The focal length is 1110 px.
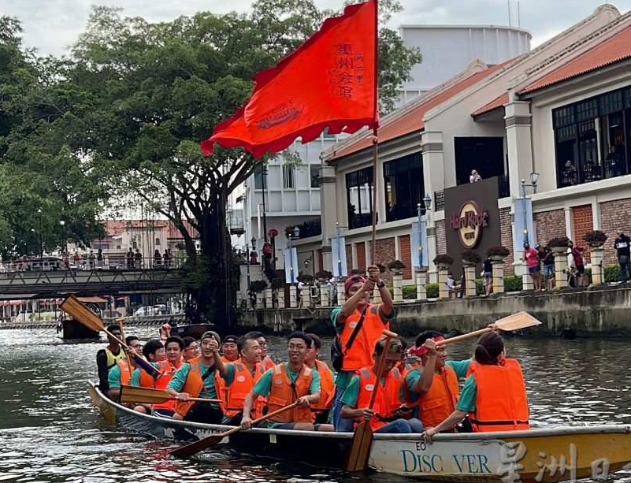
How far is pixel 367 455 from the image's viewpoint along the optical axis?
12392mm

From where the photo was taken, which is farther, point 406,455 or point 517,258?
point 517,258

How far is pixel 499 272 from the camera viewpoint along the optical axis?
119ft

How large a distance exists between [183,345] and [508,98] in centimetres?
3188

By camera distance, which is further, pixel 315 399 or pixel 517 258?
pixel 517 258

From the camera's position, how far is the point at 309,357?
13807 millimetres

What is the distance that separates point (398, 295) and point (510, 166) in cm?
685

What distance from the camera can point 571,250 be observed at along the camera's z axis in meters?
36.8

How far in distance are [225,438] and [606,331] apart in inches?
718

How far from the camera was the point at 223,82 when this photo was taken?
49.5 m

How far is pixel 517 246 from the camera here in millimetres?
39552

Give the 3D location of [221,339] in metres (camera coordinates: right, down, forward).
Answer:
(-4.35, 4.53, 51.76)

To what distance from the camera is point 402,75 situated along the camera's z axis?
5366 cm

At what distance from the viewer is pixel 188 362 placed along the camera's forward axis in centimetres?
1627

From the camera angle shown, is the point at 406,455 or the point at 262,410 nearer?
the point at 406,455

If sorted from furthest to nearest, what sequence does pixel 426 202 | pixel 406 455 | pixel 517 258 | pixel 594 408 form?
pixel 426 202
pixel 517 258
pixel 594 408
pixel 406 455

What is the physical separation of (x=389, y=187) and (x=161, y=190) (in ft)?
37.4

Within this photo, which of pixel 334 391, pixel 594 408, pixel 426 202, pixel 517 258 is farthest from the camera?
pixel 426 202

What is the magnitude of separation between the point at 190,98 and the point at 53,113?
25.8 feet

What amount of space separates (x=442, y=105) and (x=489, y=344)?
3946 cm

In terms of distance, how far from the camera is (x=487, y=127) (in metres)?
50.6

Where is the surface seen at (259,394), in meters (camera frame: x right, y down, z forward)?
(-0.69, 1.90, 13.83)

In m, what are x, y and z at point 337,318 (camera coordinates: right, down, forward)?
(0.25, 0.89, 12.83)
